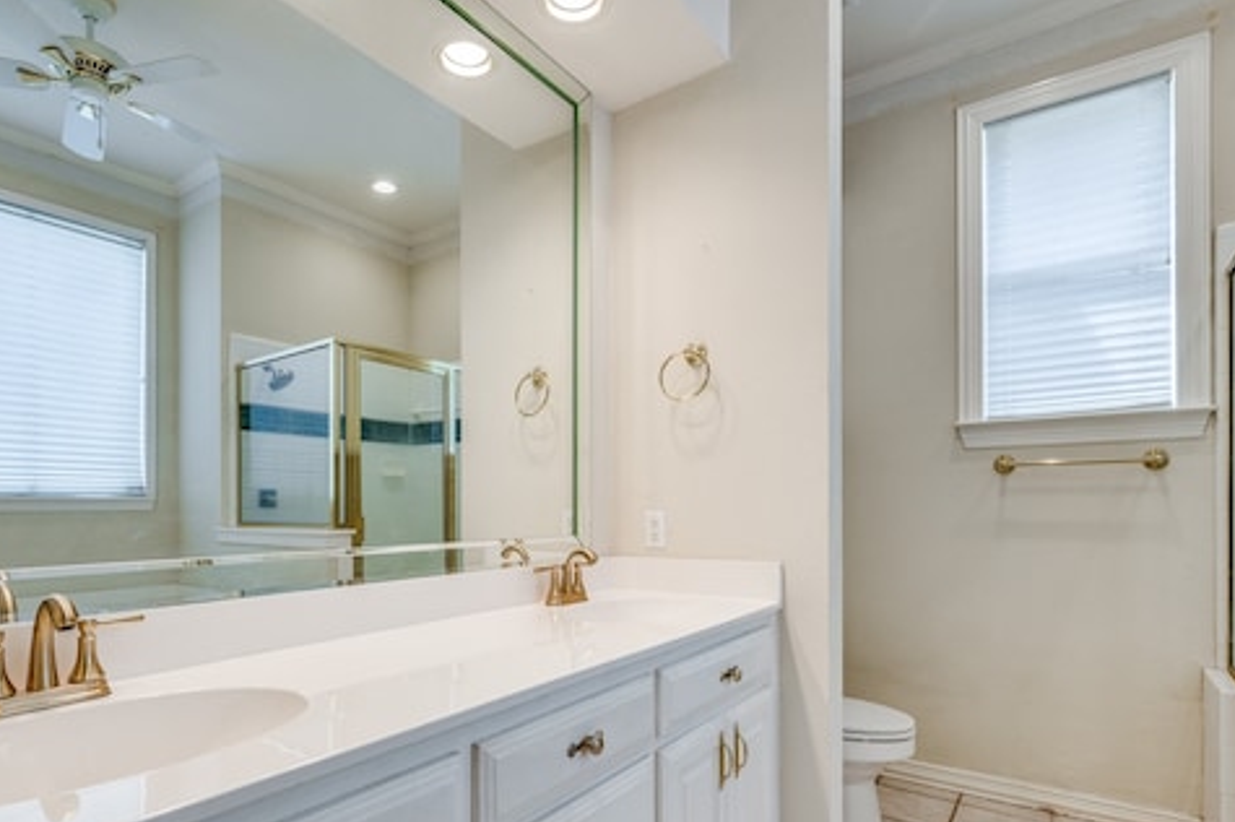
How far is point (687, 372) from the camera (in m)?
1.92
